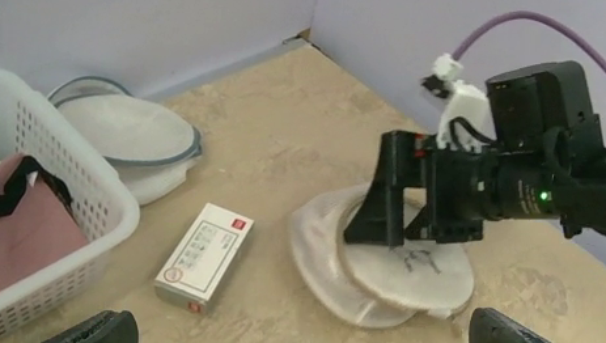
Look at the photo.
Q: distance from camera to the laundry bag located at [394, 275]? Answer in cm.
A: 54.4 centimetres
Q: Could you figure out which of pixel [278, 338] and pixel [240, 109] is farther away?
A: Pixel [240, 109]
Q: which is deeper pixel [547, 265] or pixel [338, 244]
A: Pixel [547, 265]
Q: Tell me the distance from the camera to pixel [64, 29]. Answer in cm.
A: 63.5 centimetres
Q: At what distance from the camera does pixel [512, 39] appear? Answer in cm.
A: 70.9 centimetres
